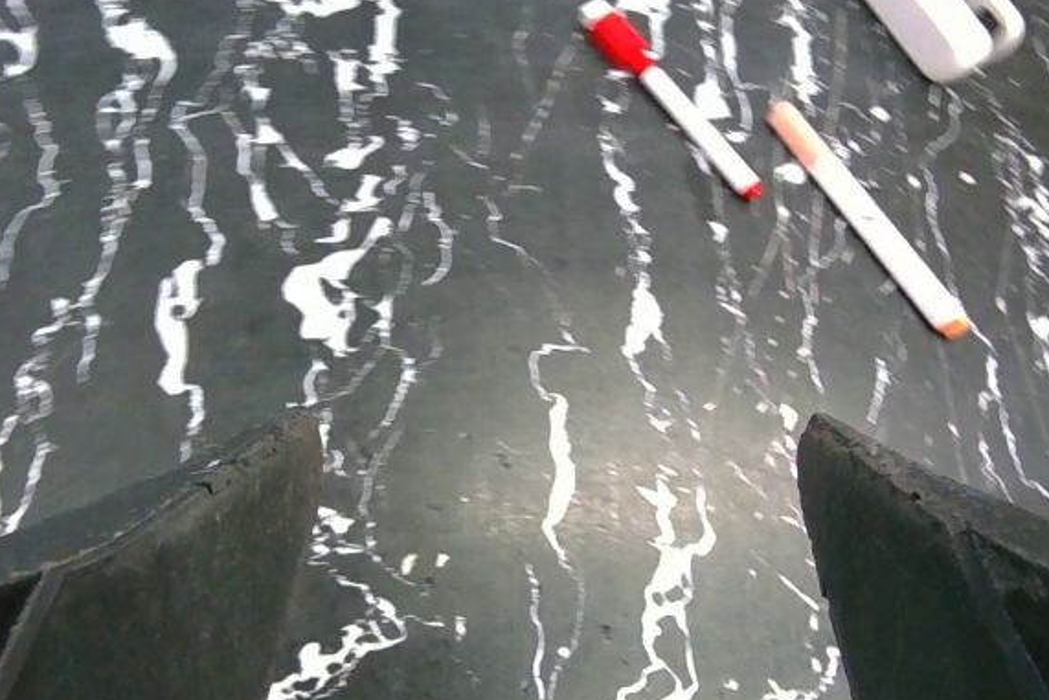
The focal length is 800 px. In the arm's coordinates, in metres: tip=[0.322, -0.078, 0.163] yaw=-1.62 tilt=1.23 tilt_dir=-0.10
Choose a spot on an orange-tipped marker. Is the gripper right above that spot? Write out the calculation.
Orange-tipped marker: pixel (840, 186)
Spot straight below the gripper: (508, 522)
Gap right in the image ≈ 0.137 m
Gap up in the image ≈ 0.142 m
Image right, in the arm's axes = (cos(yaw), sin(yaw)) = (cos(-1.62), sin(-1.62)) = (-0.049, -0.999)
Image up, in the arm's axes = (-sin(yaw), cos(yaw)) = (0.999, -0.049)
Move = gap right · image right + gap up · image up = 0.137 · (-0.049, -0.999) + 0.142 · (0.999, -0.049) = (0.135, -0.144) m
New position = tip + move = (0.322, -0.078) + (0.135, -0.144) = (0.457, -0.222) m
Length of the move = √(0.135² + (-0.144)²) = 0.197 m
Lined up (within 0.02 m)? 0.197 ≥ 0.02, so no
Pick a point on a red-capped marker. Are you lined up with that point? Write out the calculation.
Red-capped marker: pixel (620, 43)
Spot straight below the gripper: (508, 522)
Gap right in the image ≈ 0.042 m
Gap up in the image ≈ 0.204 m
Image right, in the arm's axes = (cos(yaw), sin(yaw)) = (cos(-1.62), sin(-1.62)) = (-0.049, -0.999)
Image up, in the arm's axes = (-sin(yaw), cos(yaw)) = (0.999, -0.049)
Move = gap right · image right + gap up · image up = 0.042 · (-0.049, -0.999) + 0.204 · (0.999, -0.049) = (0.202, -0.052) m
New position = tip + move = (0.322, -0.078) + (0.202, -0.052) = (0.524, -0.130) m
Length of the move = √(0.202² + (-0.052)²) = 0.209 m
Lined up (within 0.02 m)? 0.209 ≥ 0.02, so no
